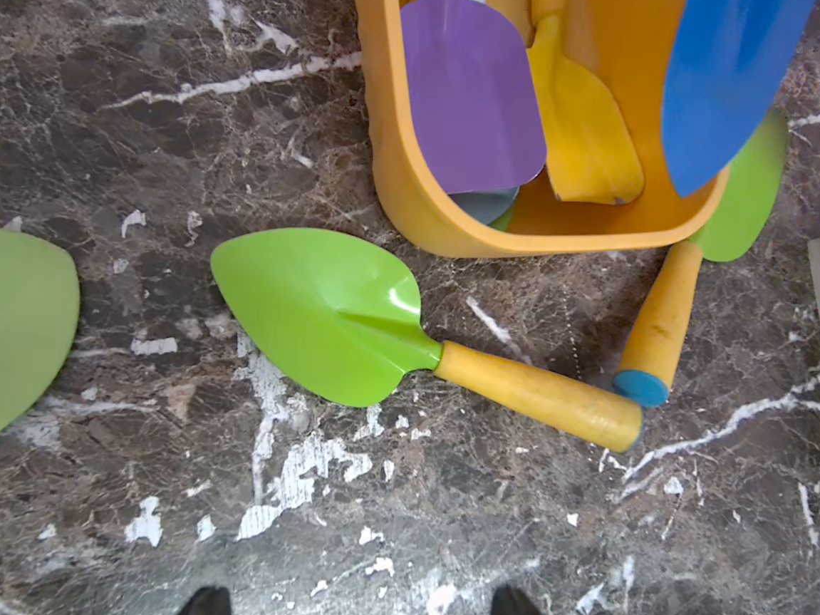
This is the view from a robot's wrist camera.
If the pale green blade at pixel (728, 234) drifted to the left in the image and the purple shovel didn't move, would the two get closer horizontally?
Yes.
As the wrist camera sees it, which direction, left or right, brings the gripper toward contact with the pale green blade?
Right.
